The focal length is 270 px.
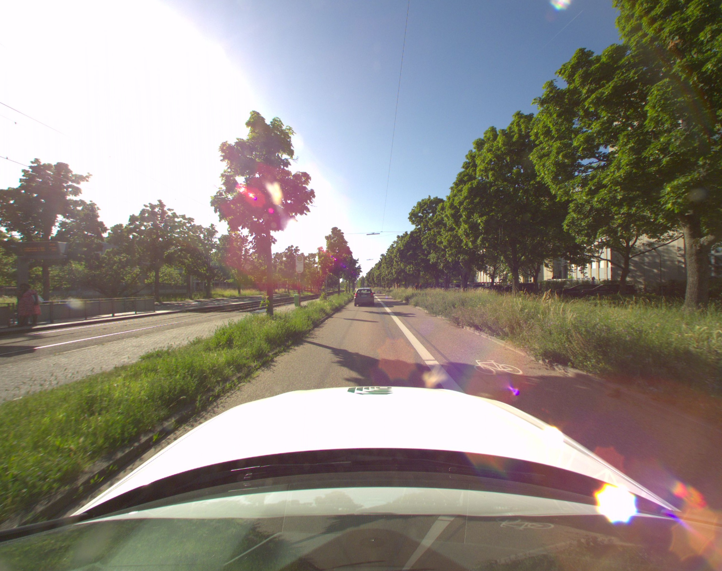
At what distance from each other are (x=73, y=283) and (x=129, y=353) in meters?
36.1

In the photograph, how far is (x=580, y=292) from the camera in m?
28.8

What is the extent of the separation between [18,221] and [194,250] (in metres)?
16.8

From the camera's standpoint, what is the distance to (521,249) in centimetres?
2221

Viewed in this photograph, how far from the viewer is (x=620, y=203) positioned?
8.31 meters

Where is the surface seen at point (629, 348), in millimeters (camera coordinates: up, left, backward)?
(-977, -4038, -4143)

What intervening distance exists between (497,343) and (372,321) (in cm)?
591

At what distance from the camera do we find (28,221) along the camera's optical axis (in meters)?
21.0

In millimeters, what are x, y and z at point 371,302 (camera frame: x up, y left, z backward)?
(-1495, -412, -21600)

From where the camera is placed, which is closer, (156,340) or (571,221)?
(156,340)

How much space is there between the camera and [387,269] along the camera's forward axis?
68503 mm

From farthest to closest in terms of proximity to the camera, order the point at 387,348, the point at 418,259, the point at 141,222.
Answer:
the point at 418,259 → the point at 141,222 → the point at 387,348

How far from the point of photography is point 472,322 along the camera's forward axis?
26.7 feet

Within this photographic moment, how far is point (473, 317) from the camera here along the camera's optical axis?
8.39 m

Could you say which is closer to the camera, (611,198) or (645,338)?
(645,338)

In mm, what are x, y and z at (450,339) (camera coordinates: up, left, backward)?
(-1551, -2399, -7665)

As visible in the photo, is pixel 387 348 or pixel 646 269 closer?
pixel 387 348

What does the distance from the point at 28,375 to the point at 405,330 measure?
28.0ft

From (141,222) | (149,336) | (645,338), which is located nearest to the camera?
(645,338)

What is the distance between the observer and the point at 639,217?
1104cm

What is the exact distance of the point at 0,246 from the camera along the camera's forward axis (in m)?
20.1

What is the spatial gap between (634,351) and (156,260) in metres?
44.0

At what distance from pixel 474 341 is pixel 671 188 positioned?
20.0 ft
